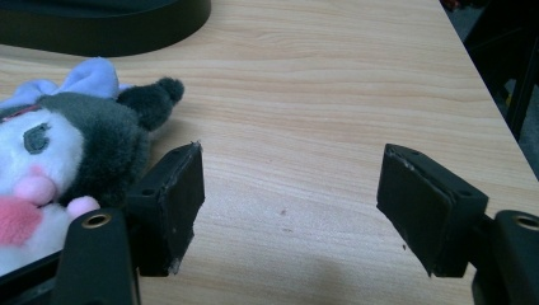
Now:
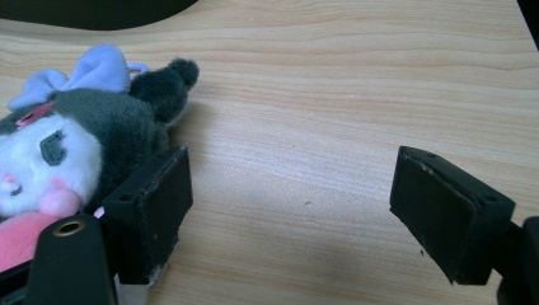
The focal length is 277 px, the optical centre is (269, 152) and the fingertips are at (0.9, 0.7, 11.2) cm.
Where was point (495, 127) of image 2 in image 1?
[455, 148]
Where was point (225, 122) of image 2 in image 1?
[206, 138]
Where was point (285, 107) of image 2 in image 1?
[264, 126]
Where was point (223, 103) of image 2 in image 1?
[205, 122]
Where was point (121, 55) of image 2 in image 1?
[112, 68]
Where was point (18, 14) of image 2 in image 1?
[17, 40]
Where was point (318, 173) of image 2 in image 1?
[297, 186]
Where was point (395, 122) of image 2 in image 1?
[366, 142]
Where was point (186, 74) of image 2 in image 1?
[172, 90]
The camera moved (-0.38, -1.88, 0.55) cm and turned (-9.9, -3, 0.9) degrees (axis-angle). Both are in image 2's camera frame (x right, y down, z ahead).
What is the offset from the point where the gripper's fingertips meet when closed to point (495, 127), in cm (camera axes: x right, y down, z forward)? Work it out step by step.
Match in image 1: (455, 148)
Lens distortion: small
With the camera's turn undone = (455, 148) rotated by (9.9, 3, -0.9) degrees = (480, 95)
Parallax in y = 95 − 127 = -32 px
Pixels from centre = 95 − 152 = -57 px
Depth = (focal length × move down − pixels from centre × move ahead) / parallax = (277 × (-1.88) − (-57) × 0.55) / (-32) = (-520.76 − (-31.35)) / (-32) = -489.41 / (-32) = 15.3 cm
Right of the camera = (x − centre x) × depth / focal length = (495 − 269) × 15.3 / 277 = 12.5 cm
Down from the camera = (y − centre y) × depth / focal length = (127 − 152) × 15.3 / 277 = -1.4 cm
From the fingertips = (right, down, depth) − fingertips = (12.5, -1.4, 15.3) − (0.9, 0.7, 11.2) = (11.6, -2.1, 4.1) cm
Between the fingers? no
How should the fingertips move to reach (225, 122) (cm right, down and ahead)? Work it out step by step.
Match in image 1: (206, 138)
Lens distortion: small
With the camera's turn undone = (206, 138) rotated by (9.9, 3, -0.9) degrees = (219, 90)
Parallax in y = 90 − 122 = -32 px
Pixels from centre = 90 − 152 = -62 px
Depth = (focal length × move down − pixels from centre × move ahead) / parallax = (277 × (-1.88) − (-62) × 0.55) / (-32) = (-520.76 − (-34.1)) / (-32) = -486.66 / (-32) = 15.2 cm
Right of the camera = (x − centre x) × depth / focal length = (225 − 269) × 15.2 / 277 = -2.4 cm
Down from the camera = (y − centre y) × depth / focal length = (122 − 152) × 15.2 / 277 = -1.6 cm
From the fingertips = (right, down, depth) − fingertips = (-2.4, -1.6, 15.2) − (0.9, 0.7, 11.2) = (-3.3, -2.3, 4.0) cm
Between the fingers? no
